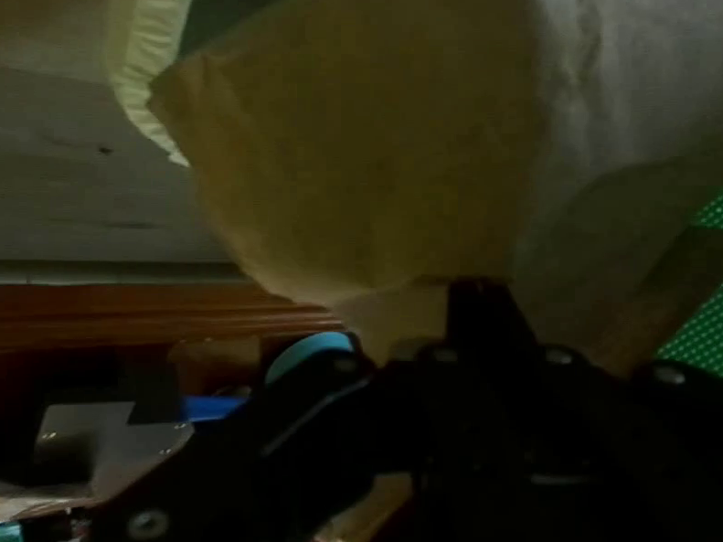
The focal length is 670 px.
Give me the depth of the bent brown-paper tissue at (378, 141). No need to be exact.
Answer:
approximately 0.15 m
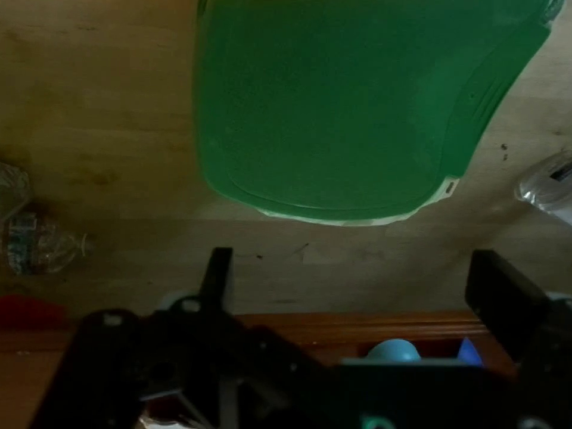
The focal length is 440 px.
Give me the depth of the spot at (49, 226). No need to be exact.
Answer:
approximately 0.51 m
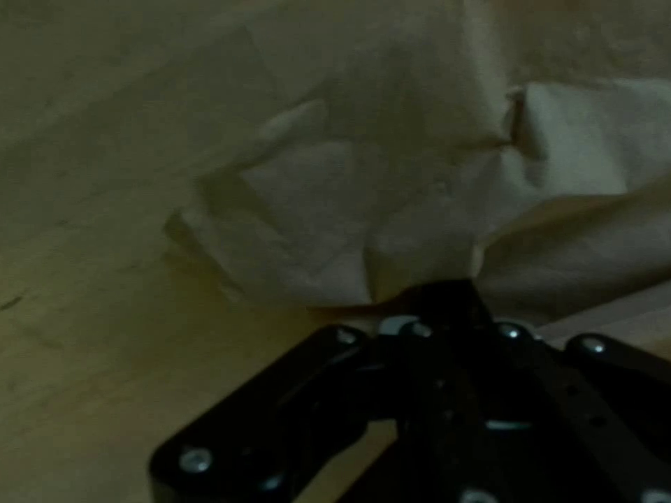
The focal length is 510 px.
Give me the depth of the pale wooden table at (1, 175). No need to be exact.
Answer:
approximately 0.14 m
